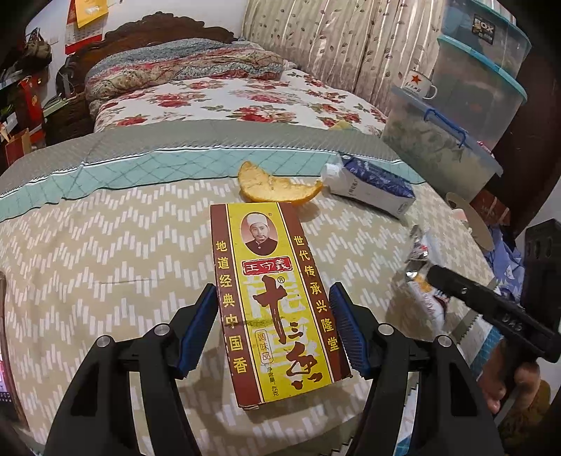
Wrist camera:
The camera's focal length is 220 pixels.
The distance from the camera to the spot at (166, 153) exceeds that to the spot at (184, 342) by 0.199 meters.
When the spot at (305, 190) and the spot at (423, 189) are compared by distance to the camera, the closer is the spot at (305, 190).
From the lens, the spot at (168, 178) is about 0.233 meters away.
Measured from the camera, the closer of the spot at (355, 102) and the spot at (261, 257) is the spot at (261, 257).
